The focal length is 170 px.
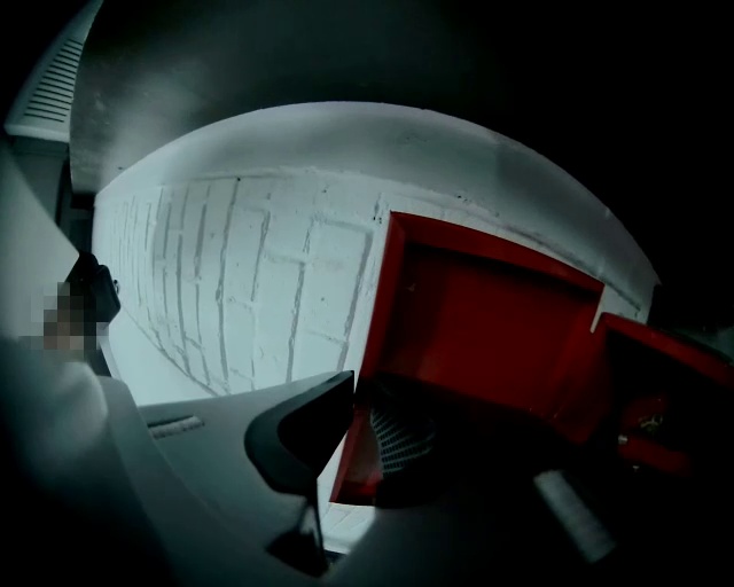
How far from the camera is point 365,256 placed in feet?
0.522

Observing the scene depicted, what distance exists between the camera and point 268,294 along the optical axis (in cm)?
18.7

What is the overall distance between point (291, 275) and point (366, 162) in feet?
0.447

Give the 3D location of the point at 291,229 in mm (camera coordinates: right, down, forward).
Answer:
(-77, -61, 168)

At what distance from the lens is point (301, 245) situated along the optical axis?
16.9 centimetres

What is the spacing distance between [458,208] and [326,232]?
4.90 inches

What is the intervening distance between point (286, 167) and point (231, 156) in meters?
0.106

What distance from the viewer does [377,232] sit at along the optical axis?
15.3cm

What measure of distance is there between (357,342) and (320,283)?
71mm

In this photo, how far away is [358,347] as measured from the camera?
17.5 cm

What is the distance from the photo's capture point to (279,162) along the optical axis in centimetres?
15.6

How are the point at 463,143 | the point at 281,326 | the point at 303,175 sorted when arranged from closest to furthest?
the point at 463,143, the point at 303,175, the point at 281,326

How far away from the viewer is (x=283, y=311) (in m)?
0.187

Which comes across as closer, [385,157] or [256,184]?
[385,157]

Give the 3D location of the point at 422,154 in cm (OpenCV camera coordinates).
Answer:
(5.1, -12.1, 13.0)

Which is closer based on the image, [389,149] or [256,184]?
[389,149]

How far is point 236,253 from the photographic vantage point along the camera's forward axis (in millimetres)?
186
